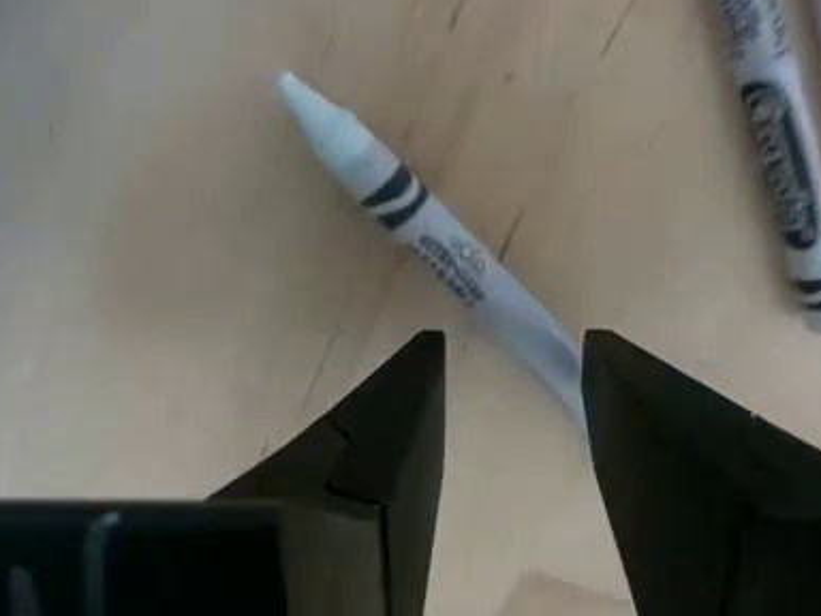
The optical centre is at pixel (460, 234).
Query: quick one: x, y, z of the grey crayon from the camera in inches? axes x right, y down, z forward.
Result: (-0.2, 0.0, 4.2)
